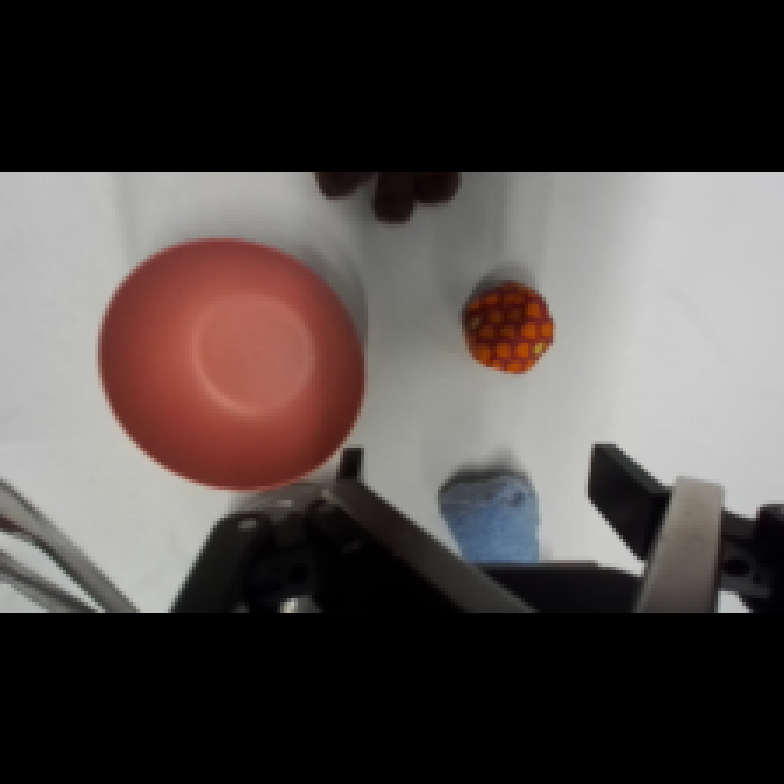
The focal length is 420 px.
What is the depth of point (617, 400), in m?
0.364
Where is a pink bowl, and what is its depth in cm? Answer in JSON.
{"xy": [229, 362], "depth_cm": 33.4}
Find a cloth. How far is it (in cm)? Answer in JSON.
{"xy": [495, 519], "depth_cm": 33.9}
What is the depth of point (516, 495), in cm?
34.1
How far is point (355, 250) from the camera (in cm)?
31.5
